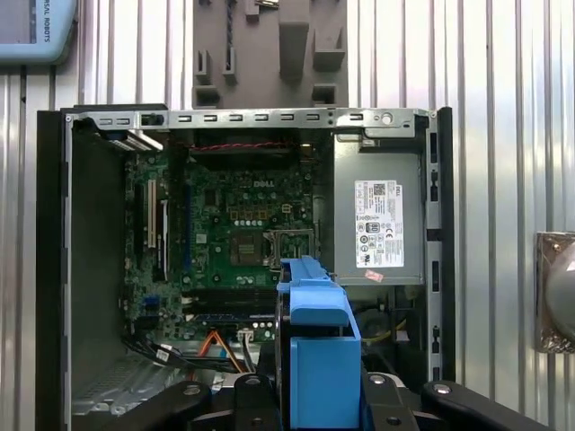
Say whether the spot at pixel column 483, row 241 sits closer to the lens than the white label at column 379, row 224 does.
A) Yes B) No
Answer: B
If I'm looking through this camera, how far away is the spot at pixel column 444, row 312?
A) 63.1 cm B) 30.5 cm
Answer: B
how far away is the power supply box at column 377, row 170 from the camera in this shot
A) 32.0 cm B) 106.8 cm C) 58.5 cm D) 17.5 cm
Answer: A
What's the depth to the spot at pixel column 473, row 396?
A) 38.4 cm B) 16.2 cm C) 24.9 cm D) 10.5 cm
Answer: D
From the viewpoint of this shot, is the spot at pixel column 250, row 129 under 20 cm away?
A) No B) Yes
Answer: A
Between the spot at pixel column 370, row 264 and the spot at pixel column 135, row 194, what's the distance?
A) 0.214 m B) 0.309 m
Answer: B
